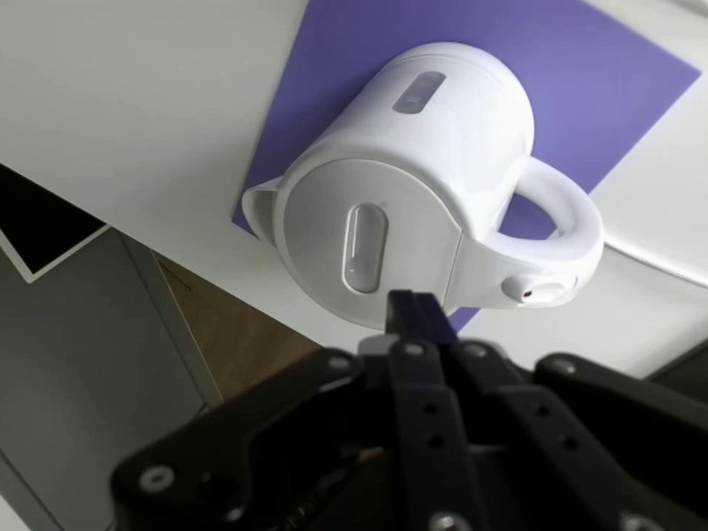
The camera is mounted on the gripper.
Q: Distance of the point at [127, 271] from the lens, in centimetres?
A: Approximately 172.7 centimetres.
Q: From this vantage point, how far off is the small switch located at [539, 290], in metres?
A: 0.287 metres from the camera.
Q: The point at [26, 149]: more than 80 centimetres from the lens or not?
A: no
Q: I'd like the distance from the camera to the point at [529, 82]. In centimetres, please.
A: 39.8 centimetres or so.
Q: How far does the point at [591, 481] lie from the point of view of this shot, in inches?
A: Estimated at 3.1 inches.
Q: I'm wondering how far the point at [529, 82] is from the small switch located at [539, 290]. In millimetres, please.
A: Approximately 184 millimetres.
